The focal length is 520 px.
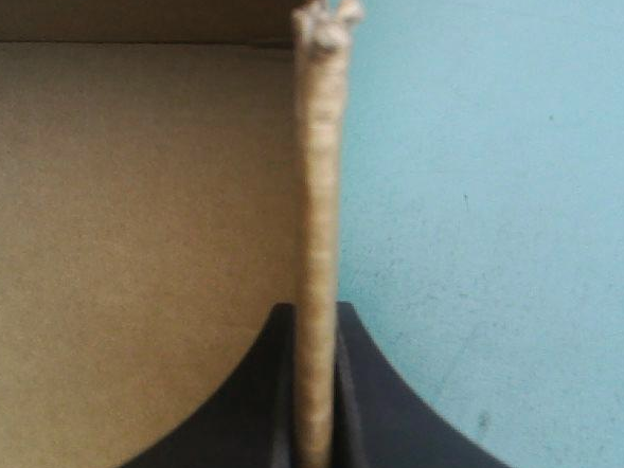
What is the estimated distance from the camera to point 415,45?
1.354ft

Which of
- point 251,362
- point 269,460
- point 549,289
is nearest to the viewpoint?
point 269,460

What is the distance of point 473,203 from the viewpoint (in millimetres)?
372

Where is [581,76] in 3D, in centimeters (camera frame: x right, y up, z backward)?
(20.1, 11.8, -39.0)

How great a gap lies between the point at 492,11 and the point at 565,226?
0.600ft

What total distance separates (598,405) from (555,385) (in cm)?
2.6

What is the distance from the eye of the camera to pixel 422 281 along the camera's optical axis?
361 mm

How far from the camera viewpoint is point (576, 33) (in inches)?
15.77

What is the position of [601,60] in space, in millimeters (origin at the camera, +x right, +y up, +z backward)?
(217, 130, -392)

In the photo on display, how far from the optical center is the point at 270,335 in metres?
0.103

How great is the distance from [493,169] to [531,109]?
0.187ft

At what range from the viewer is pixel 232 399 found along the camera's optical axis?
0.081 metres

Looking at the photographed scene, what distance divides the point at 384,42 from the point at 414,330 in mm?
228

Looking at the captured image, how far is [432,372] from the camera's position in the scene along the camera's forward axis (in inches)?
13.57

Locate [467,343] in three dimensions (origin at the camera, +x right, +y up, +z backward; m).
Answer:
(0.101, -0.071, -0.347)

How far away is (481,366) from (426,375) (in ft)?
0.115

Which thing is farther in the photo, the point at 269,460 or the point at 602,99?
the point at 602,99

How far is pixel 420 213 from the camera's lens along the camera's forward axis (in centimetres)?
37.4

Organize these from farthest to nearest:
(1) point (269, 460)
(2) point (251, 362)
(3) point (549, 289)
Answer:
(3) point (549, 289), (2) point (251, 362), (1) point (269, 460)

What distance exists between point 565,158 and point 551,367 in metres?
0.146

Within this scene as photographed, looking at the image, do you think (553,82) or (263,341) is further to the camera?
(553,82)

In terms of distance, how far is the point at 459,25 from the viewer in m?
0.413
